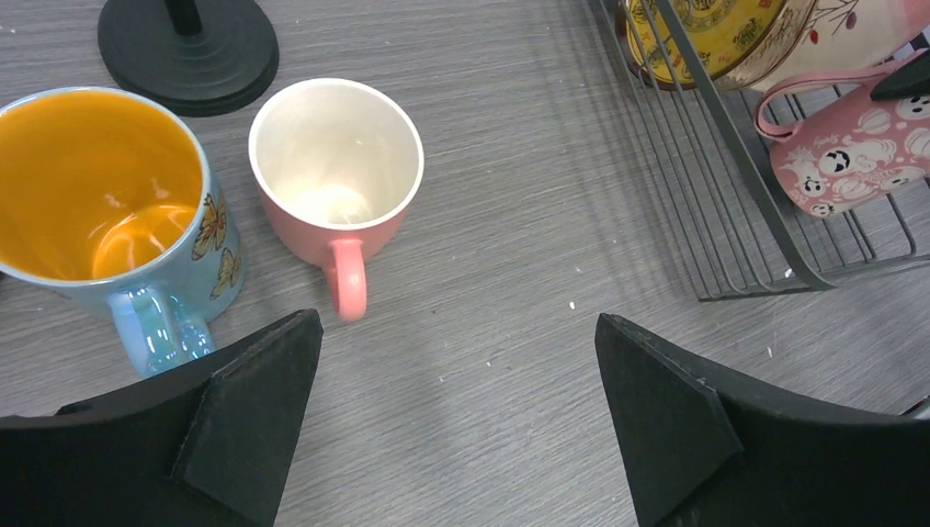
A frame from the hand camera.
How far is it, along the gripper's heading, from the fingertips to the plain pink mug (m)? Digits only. 0.159
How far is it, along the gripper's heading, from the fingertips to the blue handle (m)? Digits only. 0.018
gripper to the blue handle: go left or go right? left
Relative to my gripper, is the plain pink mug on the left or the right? left
